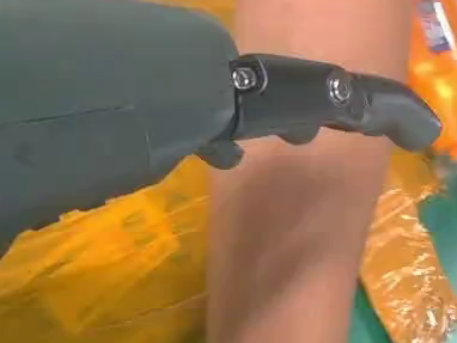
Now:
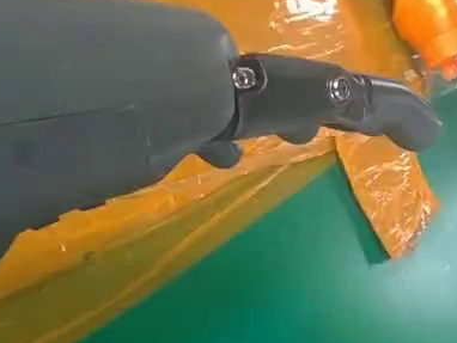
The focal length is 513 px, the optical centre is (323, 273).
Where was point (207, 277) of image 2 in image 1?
out of view
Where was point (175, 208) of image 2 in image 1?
[167, 338]
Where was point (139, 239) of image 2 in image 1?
out of view
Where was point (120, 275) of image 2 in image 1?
out of view
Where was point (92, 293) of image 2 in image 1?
out of view
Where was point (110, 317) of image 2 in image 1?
out of view
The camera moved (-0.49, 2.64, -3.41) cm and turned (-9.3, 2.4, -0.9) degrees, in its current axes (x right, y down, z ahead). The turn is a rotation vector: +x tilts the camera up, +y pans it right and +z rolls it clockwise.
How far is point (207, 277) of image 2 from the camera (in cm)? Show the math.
In image 1: out of view, so can't triangulate
Estimated depth ≈ 29.8 cm
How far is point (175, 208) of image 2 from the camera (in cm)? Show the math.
In image 1: (167, 338)
Lens distortion: small
Without the rotation = (167, 338) rotated by (9.3, -2.4, 0.9) degrees = (144, 252)
Parallax in y = 252 - 208 = 44 px
Pixels from centre = 252 - 273 = -21 px
Depth = (focal length · move down - pixels from centre · move ahead) / parallax = (513 · 2.64 - (-21) · (-3.41)) / 44 = (1354.32 - 71.61) / 44 = 1282.71 / 44 = 29.2 cm
